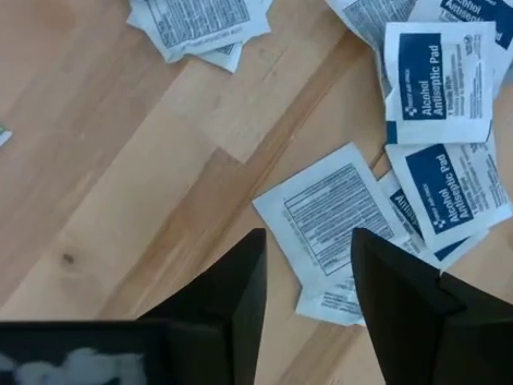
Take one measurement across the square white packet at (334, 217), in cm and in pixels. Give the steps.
True span ≈ 5.0 cm
Opposite edges: (282, 249), (381, 191)
Span in pixels = √((381 − 282)² + (249 − 191)²) = 115 px
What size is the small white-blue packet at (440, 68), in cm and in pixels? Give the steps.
True span ≈ 5.0 cm
Opposite edges: (440, 23), (440, 142)
Span in pixels = 142 − 23 = 119 px
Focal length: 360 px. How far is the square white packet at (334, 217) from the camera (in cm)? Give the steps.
Distance from the camera = focal length × true span / span in pixels = 360 × 5.0 / 115 = 15.7 cm
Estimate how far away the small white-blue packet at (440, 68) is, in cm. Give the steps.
Distance from the camera = focal length × true span / span in pixels = 360 × 5.0 / 119 = 15.1 cm
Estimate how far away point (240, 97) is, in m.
0.15
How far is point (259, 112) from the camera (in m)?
0.15
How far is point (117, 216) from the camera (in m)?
0.15
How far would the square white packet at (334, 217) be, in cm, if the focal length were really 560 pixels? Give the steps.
Distance from the camera = focal length × true span / span in pixels = 560 × 5.0 / 115 = 24.3 cm
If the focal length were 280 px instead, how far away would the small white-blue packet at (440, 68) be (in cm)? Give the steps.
Distance from the camera = focal length × true span / span in pixels = 280 × 5.0 / 119 = 11.8 cm
